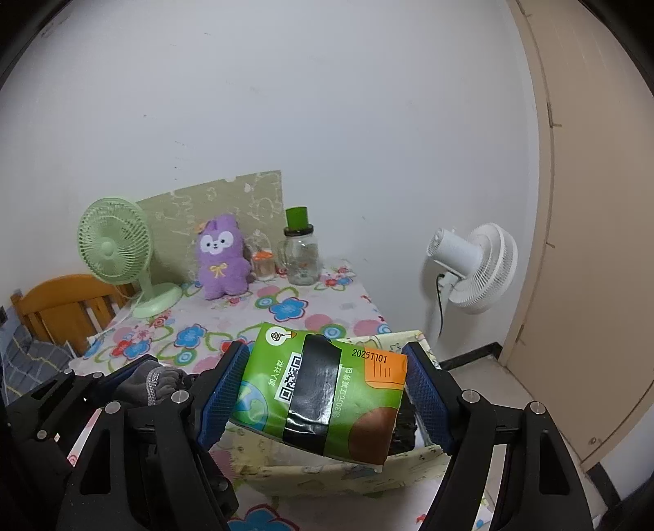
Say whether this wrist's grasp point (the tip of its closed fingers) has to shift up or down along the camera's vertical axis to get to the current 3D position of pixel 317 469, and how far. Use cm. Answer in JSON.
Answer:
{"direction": "down", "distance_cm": 10.3}

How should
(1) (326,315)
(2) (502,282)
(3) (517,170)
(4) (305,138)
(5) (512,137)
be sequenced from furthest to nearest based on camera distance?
(3) (517,170) > (5) (512,137) > (4) (305,138) > (2) (502,282) > (1) (326,315)

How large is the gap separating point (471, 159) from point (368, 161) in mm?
397

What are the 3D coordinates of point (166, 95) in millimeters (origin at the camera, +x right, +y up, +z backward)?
(-455, 527, -464)

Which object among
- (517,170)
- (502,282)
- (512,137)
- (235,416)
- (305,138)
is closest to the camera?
(235,416)

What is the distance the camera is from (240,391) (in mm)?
99

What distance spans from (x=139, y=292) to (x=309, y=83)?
32.85 inches

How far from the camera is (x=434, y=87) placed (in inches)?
22.77

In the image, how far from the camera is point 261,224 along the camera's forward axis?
2.275 feet

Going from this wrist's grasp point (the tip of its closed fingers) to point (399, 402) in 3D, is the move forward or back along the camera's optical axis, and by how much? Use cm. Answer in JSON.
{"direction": "back", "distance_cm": 3.5}

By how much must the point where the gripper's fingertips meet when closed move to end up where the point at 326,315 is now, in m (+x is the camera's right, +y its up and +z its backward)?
(0.002, -0.035, -0.378)

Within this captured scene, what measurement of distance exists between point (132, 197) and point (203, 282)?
0.378m

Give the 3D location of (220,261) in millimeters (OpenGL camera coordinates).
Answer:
(-261, 47, -588)

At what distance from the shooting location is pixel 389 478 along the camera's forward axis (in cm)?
16.1

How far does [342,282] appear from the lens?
63.2 cm

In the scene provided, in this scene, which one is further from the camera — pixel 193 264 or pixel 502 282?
pixel 193 264

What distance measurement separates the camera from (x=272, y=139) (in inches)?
23.48

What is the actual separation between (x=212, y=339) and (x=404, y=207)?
65.3 cm

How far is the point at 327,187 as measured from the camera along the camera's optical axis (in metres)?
0.682

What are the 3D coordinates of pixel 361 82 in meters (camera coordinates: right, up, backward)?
(0.106, 0.569, -0.556)

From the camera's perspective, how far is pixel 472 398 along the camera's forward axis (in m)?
0.069

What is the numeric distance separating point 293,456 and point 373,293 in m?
0.674

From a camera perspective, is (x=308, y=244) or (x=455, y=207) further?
(x=455, y=207)

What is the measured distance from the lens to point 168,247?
662mm

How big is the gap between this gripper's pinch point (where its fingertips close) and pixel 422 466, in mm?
143

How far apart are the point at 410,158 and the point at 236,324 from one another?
0.670 m

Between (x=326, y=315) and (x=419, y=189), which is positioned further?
(x=419, y=189)
